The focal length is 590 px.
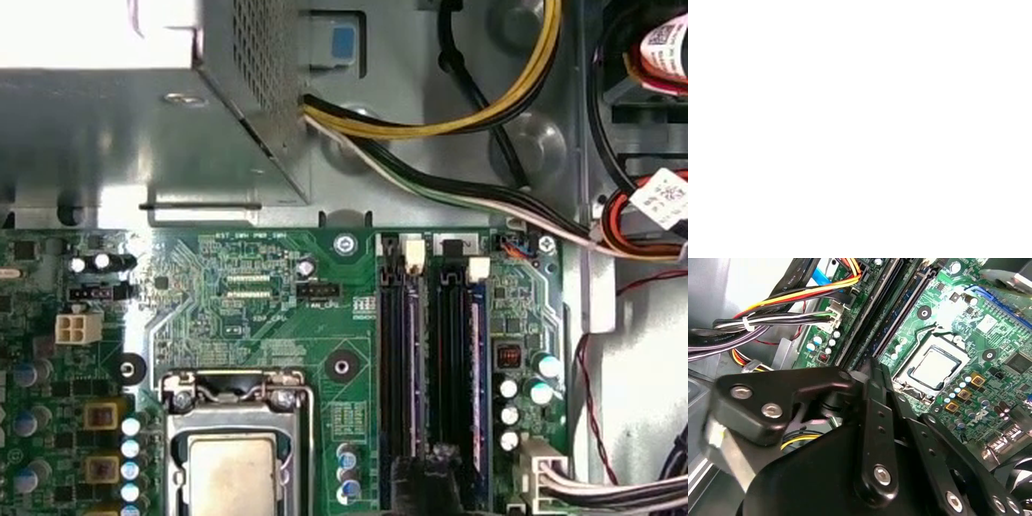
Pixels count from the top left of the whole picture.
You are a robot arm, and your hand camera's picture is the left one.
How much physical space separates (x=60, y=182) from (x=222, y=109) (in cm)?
9.4

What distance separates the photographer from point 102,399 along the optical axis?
0.687ft

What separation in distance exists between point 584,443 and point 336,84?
0.17 meters

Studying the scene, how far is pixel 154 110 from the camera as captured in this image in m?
0.09

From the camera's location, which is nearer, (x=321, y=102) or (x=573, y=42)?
(x=321, y=102)

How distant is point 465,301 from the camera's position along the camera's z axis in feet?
0.65

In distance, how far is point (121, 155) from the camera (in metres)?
0.13

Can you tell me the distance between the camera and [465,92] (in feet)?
0.73

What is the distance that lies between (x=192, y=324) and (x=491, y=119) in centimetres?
12.3

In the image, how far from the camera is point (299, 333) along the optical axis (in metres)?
0.21

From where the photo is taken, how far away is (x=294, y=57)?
174 mm

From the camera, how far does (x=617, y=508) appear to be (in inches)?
6.52

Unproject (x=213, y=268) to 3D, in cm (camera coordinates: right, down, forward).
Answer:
(-4.6, 0.4, 21.3)

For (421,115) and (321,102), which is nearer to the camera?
(321,102)

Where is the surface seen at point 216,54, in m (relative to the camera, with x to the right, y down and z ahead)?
(-0.017, -0.027, 0.080)

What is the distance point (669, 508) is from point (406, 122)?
153 mm

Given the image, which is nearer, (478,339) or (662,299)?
(478,339)
